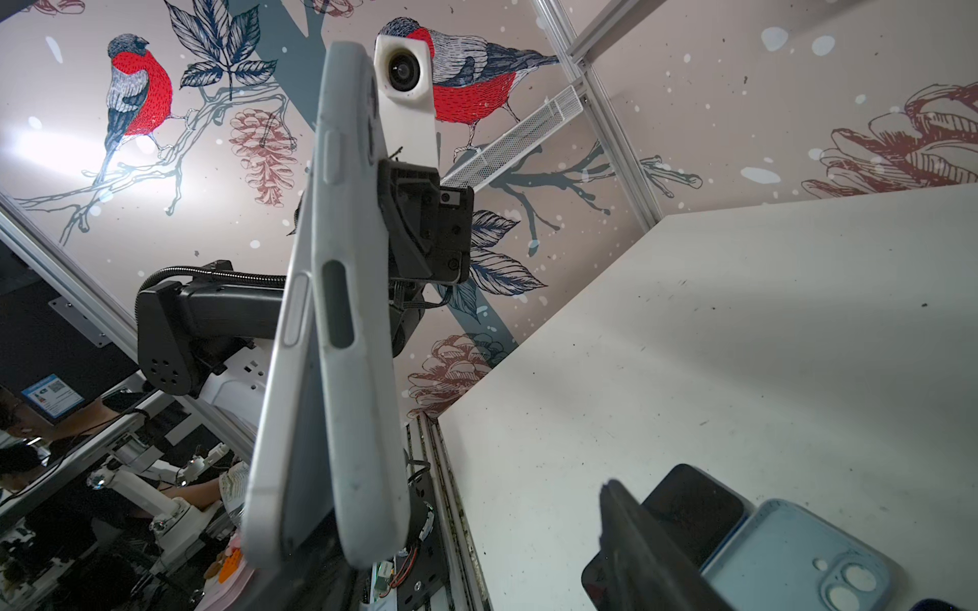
forward gripper travel left to the dark phone at (694, 507) (cm): 13.0
delta to the phone case at (789, 563) (gripper frame) (cm): right: 21.9; down: 18.1; forward: 7.6
Camera frame vertical offset sign from the tool axis for the dark phone at (694, 507): down
the dark phone at (694, 507) left-right relation to gripper: right
